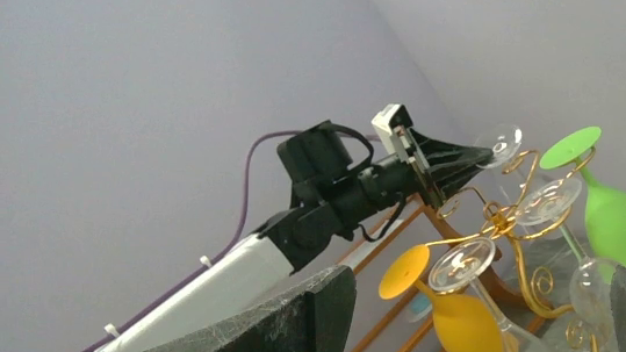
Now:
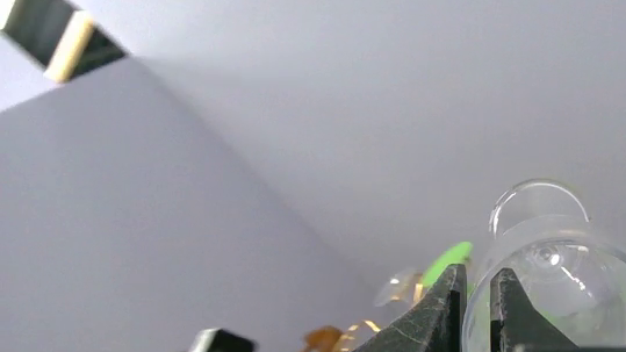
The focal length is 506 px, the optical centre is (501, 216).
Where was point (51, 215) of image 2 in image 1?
[194, 27]
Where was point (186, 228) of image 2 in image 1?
[311, 60]
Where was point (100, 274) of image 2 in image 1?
[233, 93]
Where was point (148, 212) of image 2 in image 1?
[277, 37]
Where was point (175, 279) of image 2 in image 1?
[298, 110]
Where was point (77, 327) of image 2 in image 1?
[213, 139]
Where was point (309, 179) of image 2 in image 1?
[432, 28]
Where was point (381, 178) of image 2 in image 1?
[507, 39]
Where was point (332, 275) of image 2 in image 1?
[441, 132]
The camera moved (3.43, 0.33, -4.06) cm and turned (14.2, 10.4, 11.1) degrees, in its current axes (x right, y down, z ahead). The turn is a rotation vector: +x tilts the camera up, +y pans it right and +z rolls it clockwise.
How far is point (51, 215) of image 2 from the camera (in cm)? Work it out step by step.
In image 1: (194, 27)
Lens distortion: too large to triangulate
Estimated depth ≈ 74.5 cm
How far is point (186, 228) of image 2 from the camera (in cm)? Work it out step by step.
In image 1: (311, 60)
Lens distortion: small
With the camera's turn undone = (311, 60) rotated by (-14.2, -10.4, -11.1) degrees = (190, 232)
Disparity in x = 190 - 186 = 4 px, too small to triangulate
Estimated depth ≈ 87.7 cm
